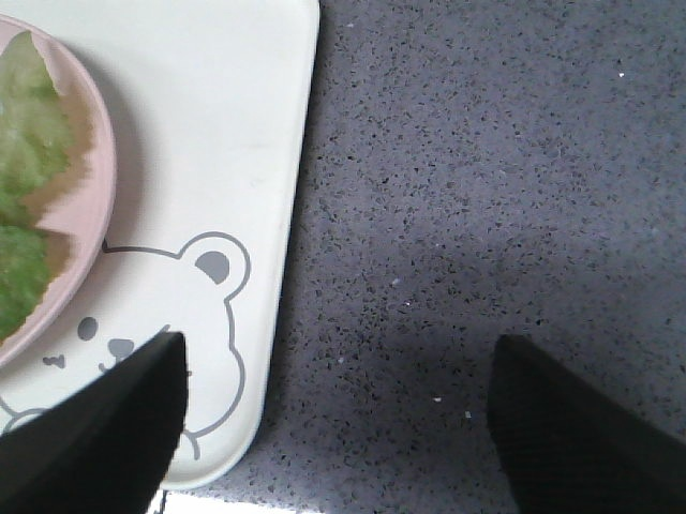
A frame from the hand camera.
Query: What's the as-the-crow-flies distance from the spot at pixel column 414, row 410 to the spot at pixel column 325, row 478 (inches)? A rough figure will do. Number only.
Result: 2
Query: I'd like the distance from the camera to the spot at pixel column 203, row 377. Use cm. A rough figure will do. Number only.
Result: 24
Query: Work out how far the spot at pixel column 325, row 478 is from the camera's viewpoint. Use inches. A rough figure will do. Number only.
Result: 9
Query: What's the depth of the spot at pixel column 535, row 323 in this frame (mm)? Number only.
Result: 242
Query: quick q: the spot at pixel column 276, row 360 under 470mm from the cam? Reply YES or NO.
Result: YES
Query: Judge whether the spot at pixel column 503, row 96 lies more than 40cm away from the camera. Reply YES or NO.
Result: NO
